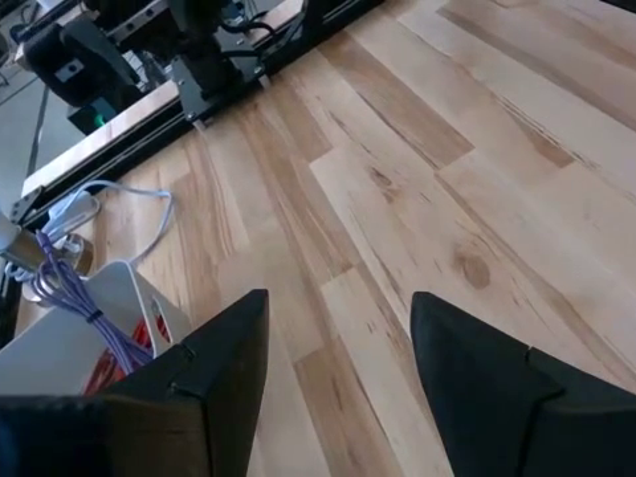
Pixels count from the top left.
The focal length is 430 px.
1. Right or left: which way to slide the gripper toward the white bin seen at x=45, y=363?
Pretty sure it's left.
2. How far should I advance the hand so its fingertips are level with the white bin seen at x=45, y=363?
Roughly 22.4 centimetres ahead of the tips.
